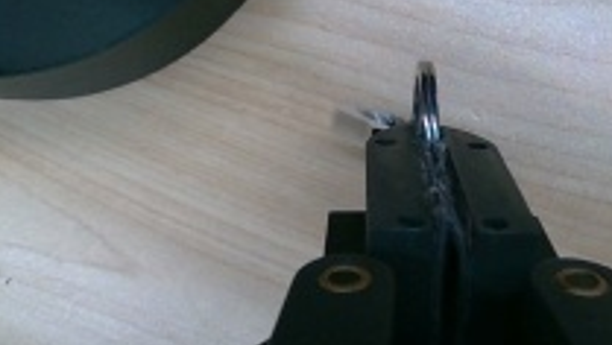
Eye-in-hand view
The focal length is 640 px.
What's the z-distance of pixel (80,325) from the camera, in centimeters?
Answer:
Its depth is about 18.1 centimeters.
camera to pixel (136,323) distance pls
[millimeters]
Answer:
Somewhere near 179 millimeters.
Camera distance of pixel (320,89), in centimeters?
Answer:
Approximately 17.7 centimeters.
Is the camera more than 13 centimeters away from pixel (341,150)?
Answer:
Yes
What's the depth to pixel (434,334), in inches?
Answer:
Close to 3.2 inches.
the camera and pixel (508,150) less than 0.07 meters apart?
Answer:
No
